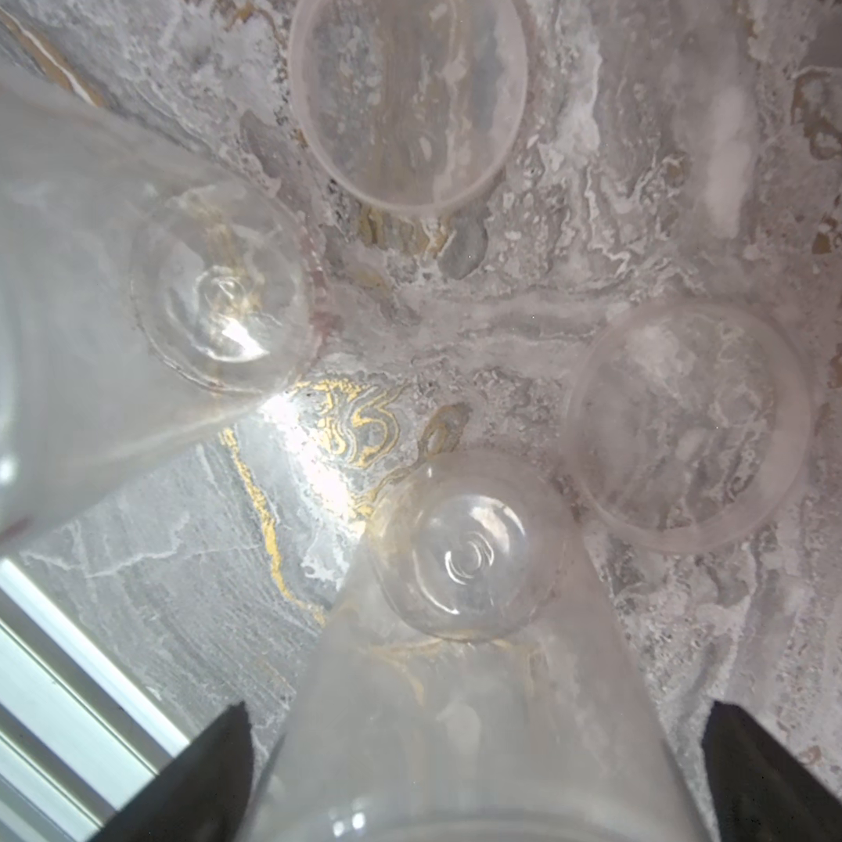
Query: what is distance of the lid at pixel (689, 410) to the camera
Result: It's 15.2 cm away.
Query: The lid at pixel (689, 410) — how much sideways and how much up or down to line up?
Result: 6.1 cm to the right and 2.7 cm up, roughly.
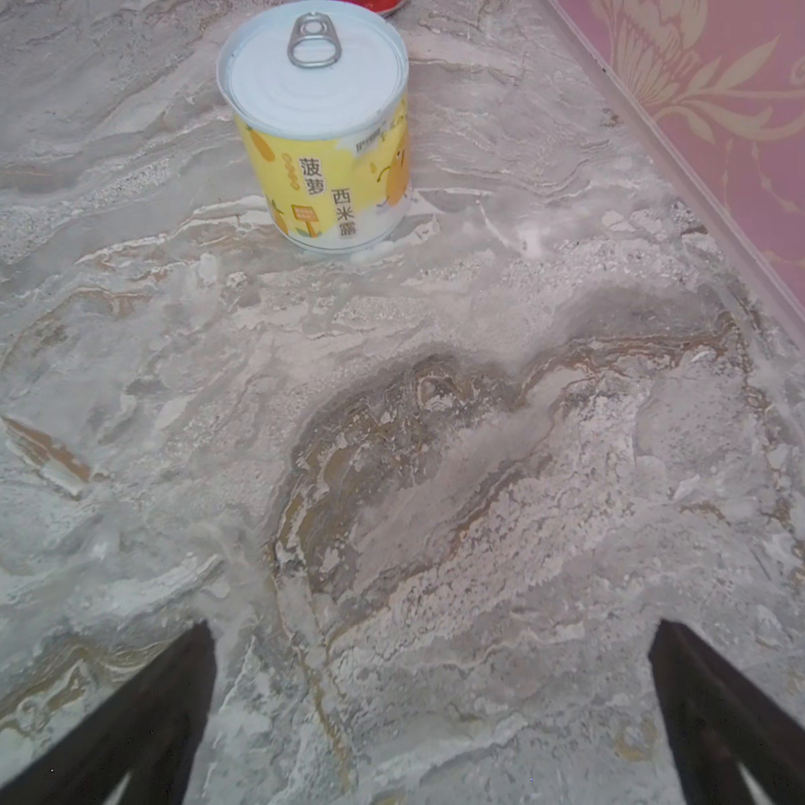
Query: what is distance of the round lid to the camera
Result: It's 18.1 cm away.
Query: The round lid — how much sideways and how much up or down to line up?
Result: 4.8 cm to the left and 11.9 cm up, roughly.
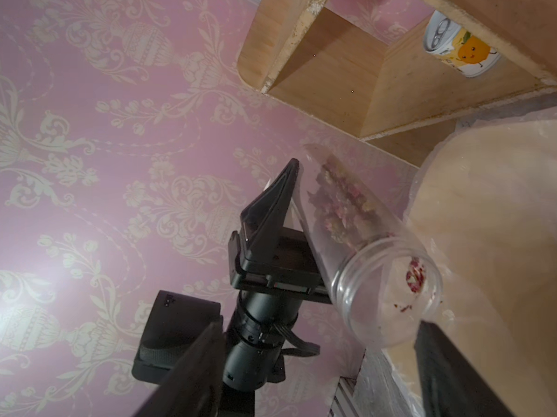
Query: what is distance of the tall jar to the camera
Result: It's 16.3 cm away.
